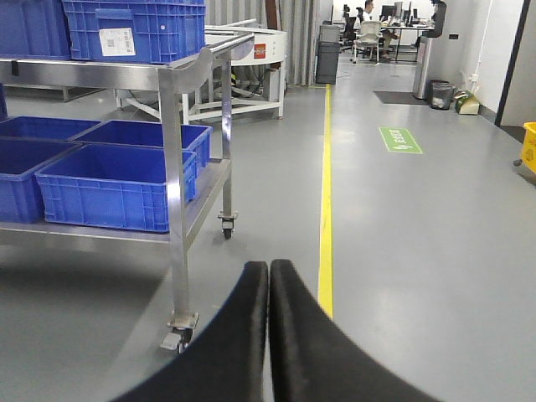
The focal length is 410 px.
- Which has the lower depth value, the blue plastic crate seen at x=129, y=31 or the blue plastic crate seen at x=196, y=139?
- The blue plastic crate seen at x=129, y=31
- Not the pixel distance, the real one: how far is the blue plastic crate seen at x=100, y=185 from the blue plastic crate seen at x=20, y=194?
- 25.0 centimeters
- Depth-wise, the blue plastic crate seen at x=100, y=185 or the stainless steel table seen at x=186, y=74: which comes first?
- The stainless steel table
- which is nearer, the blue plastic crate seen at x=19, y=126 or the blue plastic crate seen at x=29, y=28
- The blue plastic crate seen at x=29, y=28
